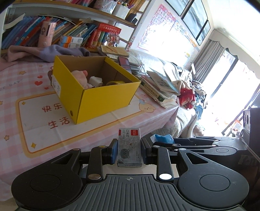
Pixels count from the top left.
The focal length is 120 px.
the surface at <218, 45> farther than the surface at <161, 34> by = 41.9 inches
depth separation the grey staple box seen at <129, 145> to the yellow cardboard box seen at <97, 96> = 6.9 inches
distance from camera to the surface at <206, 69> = 116.8 inches
